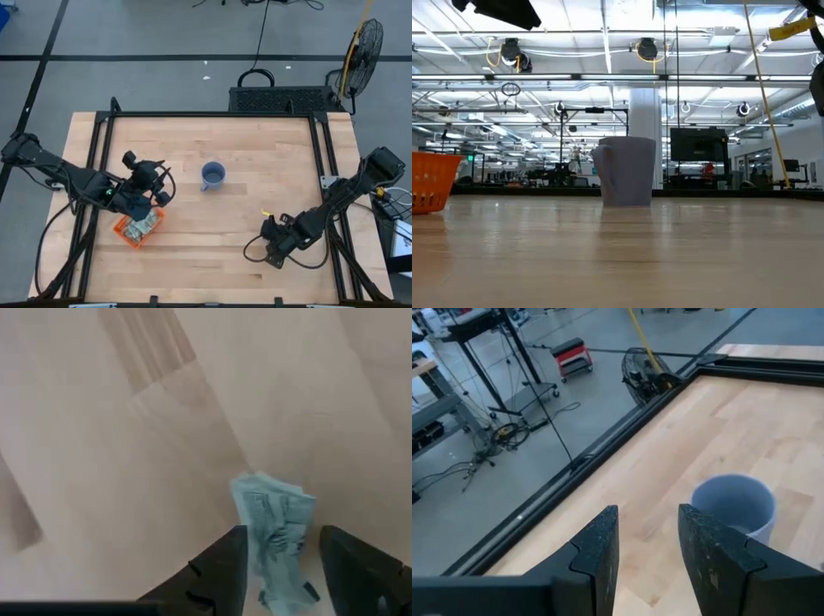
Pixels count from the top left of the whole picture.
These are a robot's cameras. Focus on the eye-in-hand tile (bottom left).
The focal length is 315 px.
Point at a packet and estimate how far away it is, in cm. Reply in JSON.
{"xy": [273, 540], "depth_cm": 10.9}
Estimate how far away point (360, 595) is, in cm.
7.6
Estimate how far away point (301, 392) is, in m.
0.10
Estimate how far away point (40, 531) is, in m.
0.13
